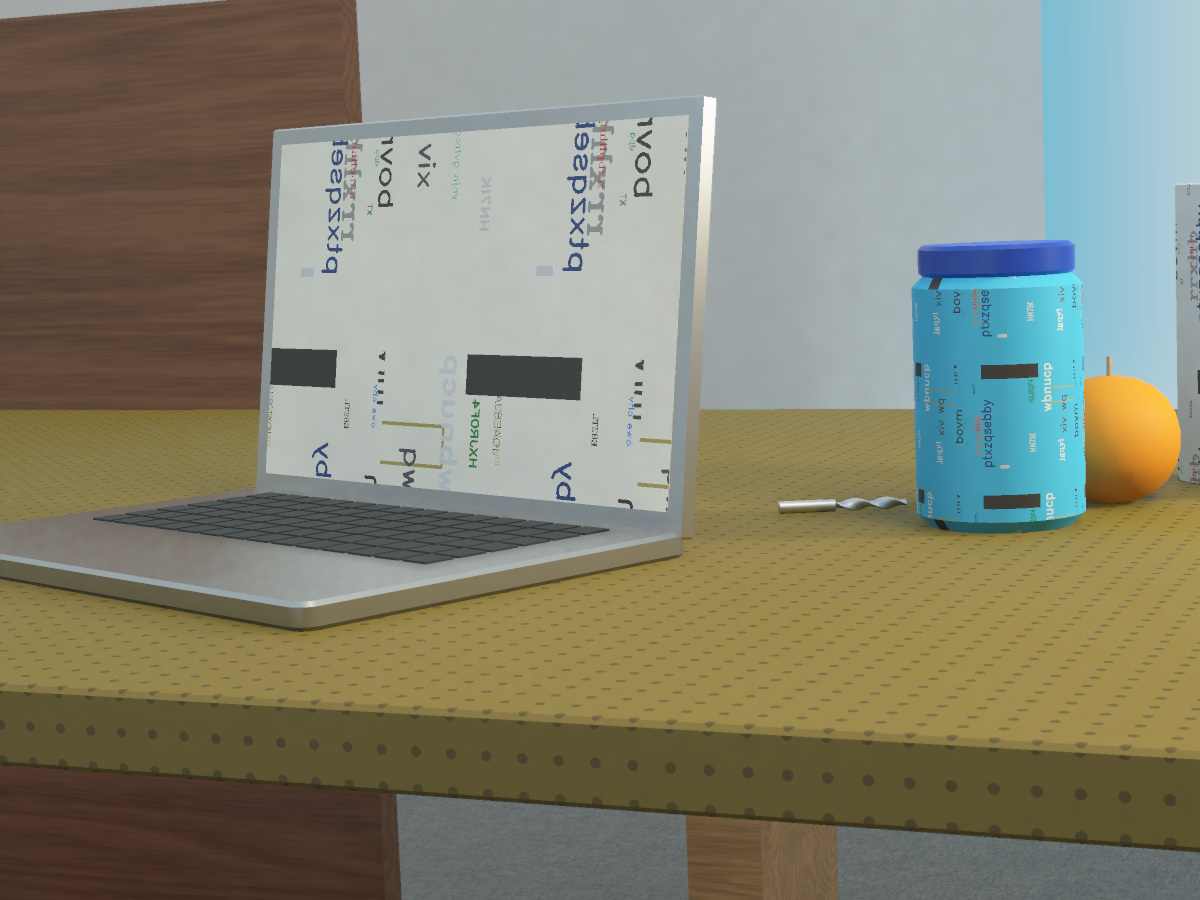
What depth does the camera see the laptop near (445, 375) at, in centimetres? A rough figure will do.
Answer:
116 cm
how far is it the spot at pixel (435, 252) to the laptop near (445, 375)
Measure in centimetres. A rough figure will do.
Answer:
6 cm
Which has more distance from the camera: the spot at pixel (574, 491) or the spot at pixel (701, 455)?
Answer:
The spot at pixel (701, 455)
How far away from the viewer does the spot at pixel (435, 252) sit, in centimetres? A rough figure will do.
Answer:
116 cm
How far does the spot at pixel (412, 189) lie from the point of view of this shot, in centimetres? A rough figure will do.
Answer:
118 cm
Give me the range from the camera to the jar near (999, 386). Measure in centimetres. A rough figure will do.
Answer:
106 cm
Please tell me the depth of the spot at pixel (930, 831) as seen from the camera. Measure in centimetres. A rough figure will do.
Answer:
69 cm
